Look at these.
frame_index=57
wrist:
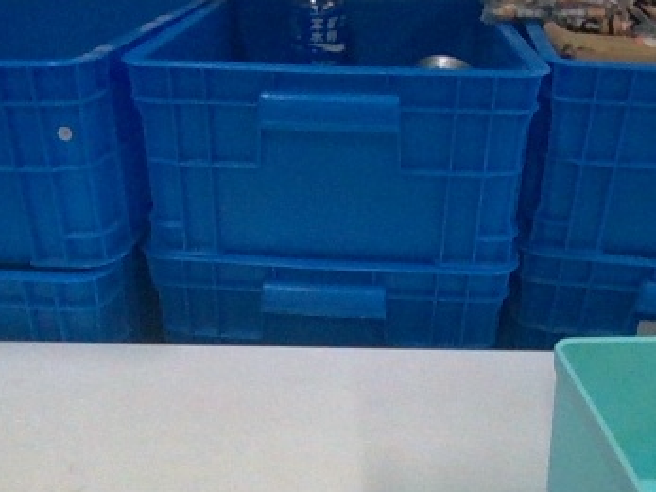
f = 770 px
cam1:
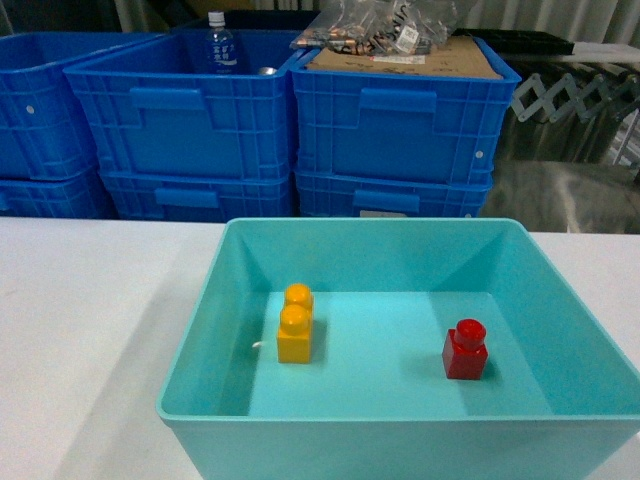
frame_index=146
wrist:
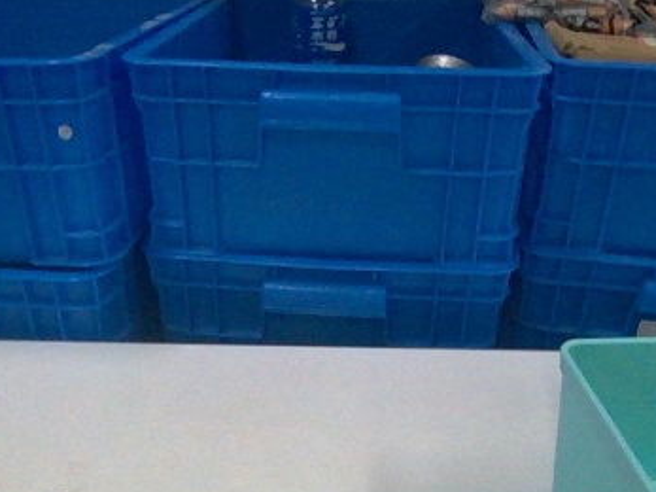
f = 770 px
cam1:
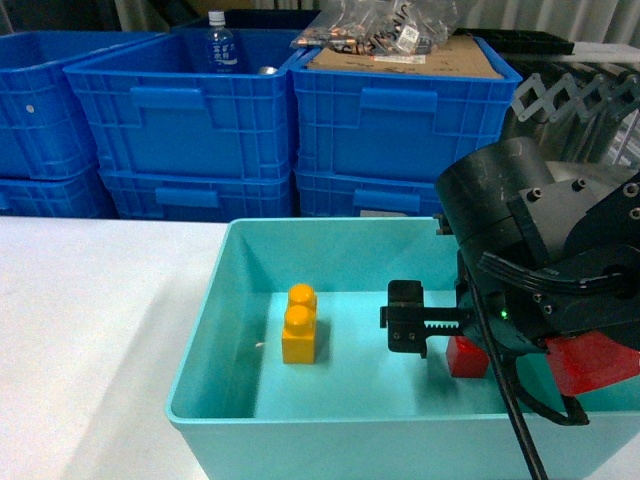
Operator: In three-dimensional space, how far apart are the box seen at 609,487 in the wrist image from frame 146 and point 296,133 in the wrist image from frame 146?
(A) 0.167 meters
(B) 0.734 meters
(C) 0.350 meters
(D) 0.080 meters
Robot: (C)
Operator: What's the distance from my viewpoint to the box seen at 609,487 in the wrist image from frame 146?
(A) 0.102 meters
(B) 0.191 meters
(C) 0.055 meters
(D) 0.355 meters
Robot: (D)
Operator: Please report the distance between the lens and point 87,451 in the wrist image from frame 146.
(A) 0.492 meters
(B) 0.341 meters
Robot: (A)
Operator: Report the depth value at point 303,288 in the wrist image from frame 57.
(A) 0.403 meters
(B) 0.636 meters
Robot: (B)
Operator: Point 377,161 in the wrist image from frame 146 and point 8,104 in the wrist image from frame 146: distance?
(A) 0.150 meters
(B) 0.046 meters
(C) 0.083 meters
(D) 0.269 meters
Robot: (D)
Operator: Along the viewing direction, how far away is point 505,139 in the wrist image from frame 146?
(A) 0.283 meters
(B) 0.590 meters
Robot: (B)
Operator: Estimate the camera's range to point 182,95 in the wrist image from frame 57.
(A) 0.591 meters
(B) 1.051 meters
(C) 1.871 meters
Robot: (A)
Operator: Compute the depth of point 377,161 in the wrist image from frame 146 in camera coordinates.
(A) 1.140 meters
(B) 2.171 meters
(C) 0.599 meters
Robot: (C)
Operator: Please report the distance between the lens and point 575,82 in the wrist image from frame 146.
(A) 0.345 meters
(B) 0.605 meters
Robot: (B)
